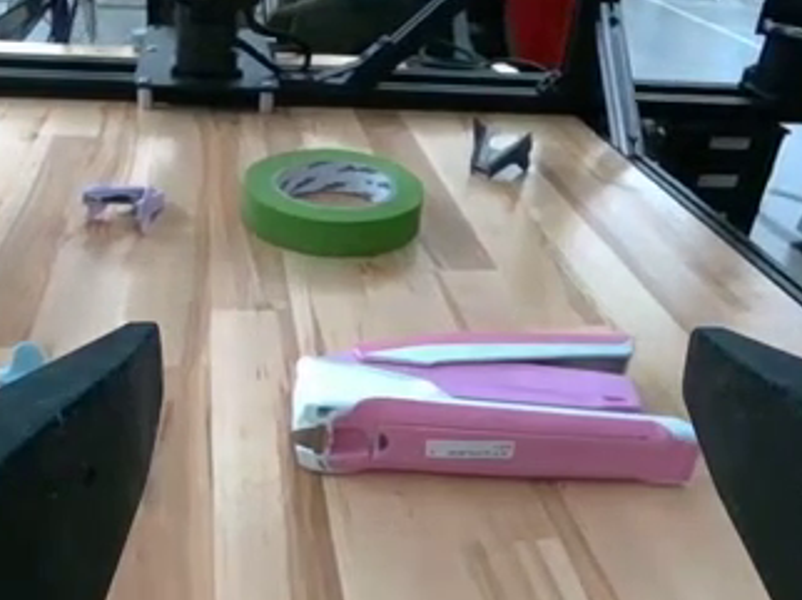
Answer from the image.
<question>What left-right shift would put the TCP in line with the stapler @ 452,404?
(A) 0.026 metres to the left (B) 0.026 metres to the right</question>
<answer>B</answer>
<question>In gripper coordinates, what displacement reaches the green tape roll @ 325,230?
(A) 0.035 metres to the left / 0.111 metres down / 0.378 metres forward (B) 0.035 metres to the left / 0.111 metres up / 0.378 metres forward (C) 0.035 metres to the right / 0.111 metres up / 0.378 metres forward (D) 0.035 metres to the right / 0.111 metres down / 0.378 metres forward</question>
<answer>A</answer>
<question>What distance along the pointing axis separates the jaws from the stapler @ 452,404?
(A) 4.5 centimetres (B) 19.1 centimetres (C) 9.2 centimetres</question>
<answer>B</answer>
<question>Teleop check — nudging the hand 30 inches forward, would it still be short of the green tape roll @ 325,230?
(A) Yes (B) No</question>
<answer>B</answer>
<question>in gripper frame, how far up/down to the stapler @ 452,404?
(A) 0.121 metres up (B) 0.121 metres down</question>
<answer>B</answer>
